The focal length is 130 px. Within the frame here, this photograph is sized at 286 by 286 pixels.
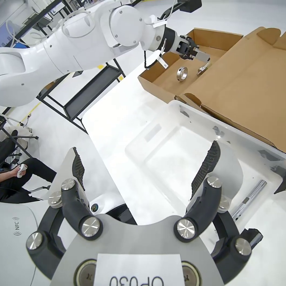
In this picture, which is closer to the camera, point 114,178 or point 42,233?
point 42,233

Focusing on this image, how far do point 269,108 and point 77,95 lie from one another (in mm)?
1648

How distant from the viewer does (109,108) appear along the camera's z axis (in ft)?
1.991

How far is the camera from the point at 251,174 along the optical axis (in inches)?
11.33

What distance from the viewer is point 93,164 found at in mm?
1377

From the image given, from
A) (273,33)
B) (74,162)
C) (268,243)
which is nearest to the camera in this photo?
(74,162)

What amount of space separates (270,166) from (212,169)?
263mm

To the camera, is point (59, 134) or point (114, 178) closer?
point (114, 178)

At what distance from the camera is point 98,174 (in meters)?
1.303

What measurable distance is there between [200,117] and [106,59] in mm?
270

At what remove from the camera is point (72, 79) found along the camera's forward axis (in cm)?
247.3

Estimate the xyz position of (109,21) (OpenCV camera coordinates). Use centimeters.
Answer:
(-7.1, -24.9, 25.3)

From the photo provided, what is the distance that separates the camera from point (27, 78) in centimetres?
27.2

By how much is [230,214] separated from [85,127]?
62.8 cm

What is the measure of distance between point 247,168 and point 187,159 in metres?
0.141

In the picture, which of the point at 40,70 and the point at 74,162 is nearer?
the point at 74,162

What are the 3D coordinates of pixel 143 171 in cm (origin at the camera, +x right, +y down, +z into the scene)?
(-0.6, 8.9, 40.9)

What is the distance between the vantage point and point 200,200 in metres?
0.072

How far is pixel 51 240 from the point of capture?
6.7 centimetres

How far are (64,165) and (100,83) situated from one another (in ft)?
4.942

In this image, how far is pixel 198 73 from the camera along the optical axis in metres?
0.481

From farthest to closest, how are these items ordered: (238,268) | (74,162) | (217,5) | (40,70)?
(217,5) → (40,70) → (74,162) → (238,268)

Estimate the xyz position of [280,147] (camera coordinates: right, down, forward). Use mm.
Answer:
(272, 10, 239)
